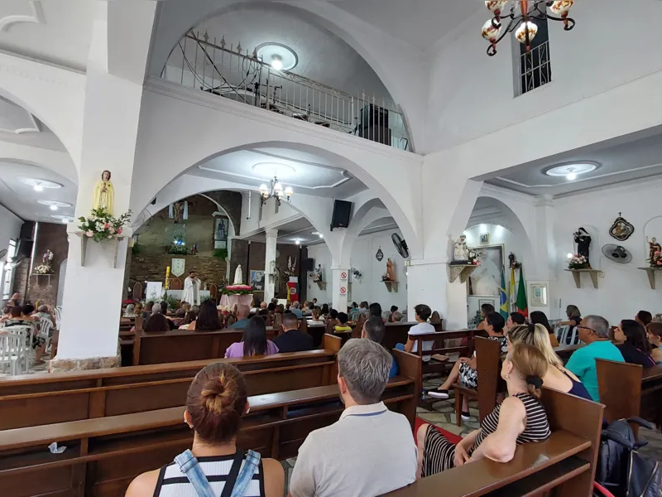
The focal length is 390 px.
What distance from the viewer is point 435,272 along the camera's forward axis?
20.0 ft

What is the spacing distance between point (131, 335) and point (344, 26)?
17.2ft

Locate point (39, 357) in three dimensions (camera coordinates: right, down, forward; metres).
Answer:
(-5.11, 1.91, 6.94)

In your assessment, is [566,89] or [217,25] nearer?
[566,89]

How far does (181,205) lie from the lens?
14231 mm

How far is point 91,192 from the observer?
3.66m

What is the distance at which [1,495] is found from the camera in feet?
6.10

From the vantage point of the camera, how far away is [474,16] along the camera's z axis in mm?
5691

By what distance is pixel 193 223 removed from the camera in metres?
14.8

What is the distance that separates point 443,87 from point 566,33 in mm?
1841

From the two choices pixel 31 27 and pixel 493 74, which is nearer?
pixel 31 27

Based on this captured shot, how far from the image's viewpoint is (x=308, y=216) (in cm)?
856

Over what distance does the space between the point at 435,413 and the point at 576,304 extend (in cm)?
509

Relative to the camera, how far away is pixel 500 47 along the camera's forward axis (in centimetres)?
547

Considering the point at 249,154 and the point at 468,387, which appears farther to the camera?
the point at 249,154

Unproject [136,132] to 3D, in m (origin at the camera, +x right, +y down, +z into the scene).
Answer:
(-1.93, -1.15, 3.92)

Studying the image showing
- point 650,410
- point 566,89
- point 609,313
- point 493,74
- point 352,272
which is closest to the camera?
point 650,410

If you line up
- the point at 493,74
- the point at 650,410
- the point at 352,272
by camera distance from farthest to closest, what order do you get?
the point at 352,272 > the point at 493,74 > the point at 650,410

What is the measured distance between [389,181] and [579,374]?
3.70 meters

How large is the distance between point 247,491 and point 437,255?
522 centimetres

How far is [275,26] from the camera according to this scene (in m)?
6.01

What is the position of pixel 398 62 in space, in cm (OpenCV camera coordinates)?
(107, -293, 616)

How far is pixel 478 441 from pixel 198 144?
13.1 feet
